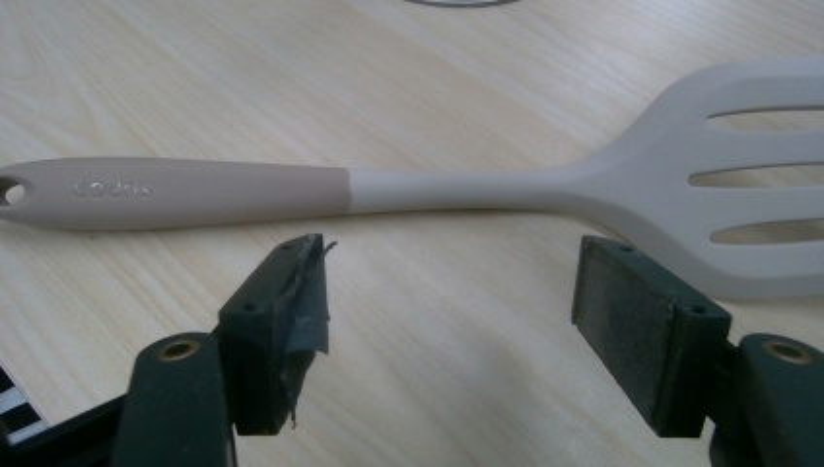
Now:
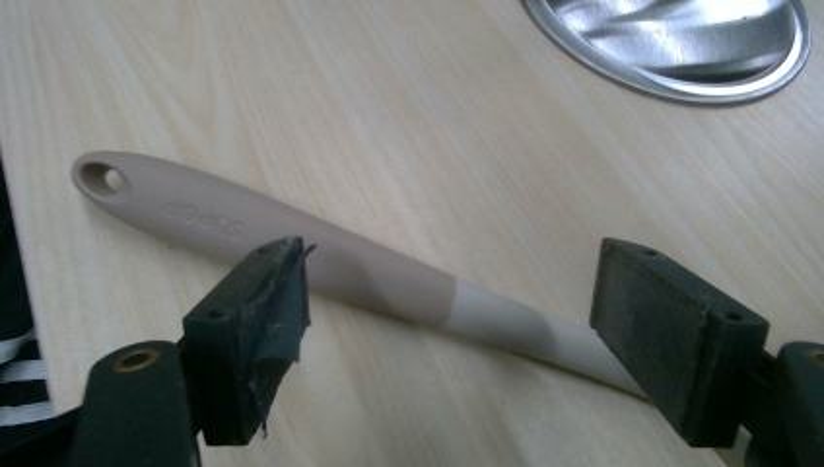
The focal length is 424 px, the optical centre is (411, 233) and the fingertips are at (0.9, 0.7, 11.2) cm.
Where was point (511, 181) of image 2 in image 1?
[375, 97]
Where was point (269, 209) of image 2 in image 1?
[163, 166]
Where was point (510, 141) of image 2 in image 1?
[363, 69]
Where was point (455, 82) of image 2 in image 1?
[303, 41]
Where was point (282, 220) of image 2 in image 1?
[183, 172]
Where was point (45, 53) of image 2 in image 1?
out of view
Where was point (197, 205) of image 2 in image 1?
[101, 179]
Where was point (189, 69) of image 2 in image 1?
[55, 96]
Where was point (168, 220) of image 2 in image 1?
[79, 205]
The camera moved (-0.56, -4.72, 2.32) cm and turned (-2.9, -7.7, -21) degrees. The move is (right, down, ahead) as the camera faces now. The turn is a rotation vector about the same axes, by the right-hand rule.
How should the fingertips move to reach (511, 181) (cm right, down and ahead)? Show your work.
Match in image 1: (375, 97)
Lens distortion: small
With the camera's turn undone = (375, 97) rotated by (2.9, 7.7, 21) degrees = (487, 79)
Shift in y = 79 - 181 = -102 px
Pixels from centre = 79 - 233 = -154 px
Depth = (focal length · move down - pixels from centre · move ahead) / shift = (424 · (-4.72) - (-154) · 2.32) / (-102) = (-2001.28 - (-357.28)) / (-102) = -1644 / (-102) = 16.1 cm
Right of the camera = (x - centre x) · depth / focal length = (511 - 411) · 16.1 / 424 = 3.8 cm
Down from the camera = (y - centre y) · depth / focal length = (181 - 233) · 16.1 / 424 = -2.0 cm
Offset = (right, down, depth) - fingertips = (3.8, -2.0, 16.1) - (0.9, 0.7, 11.2) = (2.9, -2.7, 4.9) cm
Between the fingers? no
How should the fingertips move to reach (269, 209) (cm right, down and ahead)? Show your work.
Match in image 1: (163, 166)
Lens distortion: small
With the camera's turn undone = (163, 166) rotated by (2.9, 7.7, 21) degrees = (272, 78)
Shift in y = 78 - 209 = -131 px
Pixels from centre = 78 - 233 = -155 px
Depth = (focal length · move down - pixels from centre · move ahead) / shift = (424 · (-4.72) - (-155) · 2.32) / (-131) = (-2001.28 - (-359.6)) / (-131) = -1641.68 / (-131) = 12.5 cm
Right of the camera = (x - centre x) · depth / focal length = (269 - 411) · 12.5 / 424 = -4.2 cm
Down from the camera = (y - centre y) · depth / focal length = (209 - 233) · 12.5 / 424 = -0.7 cm
Offset = (right, down, depth) - fingertips = (-4.2, -0.7, 12.5) - (0.9, 0.7, 11.2) = (-5.1, -1.4, 1.3) cm
Between the fingers? no
